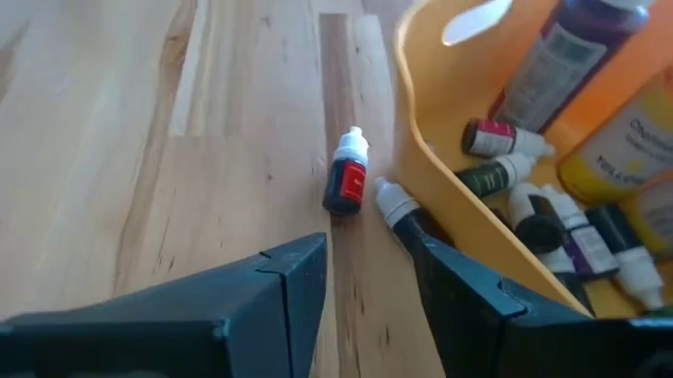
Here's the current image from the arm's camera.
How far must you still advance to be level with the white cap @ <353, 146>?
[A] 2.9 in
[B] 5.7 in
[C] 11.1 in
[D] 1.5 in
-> [A] 2.9 in
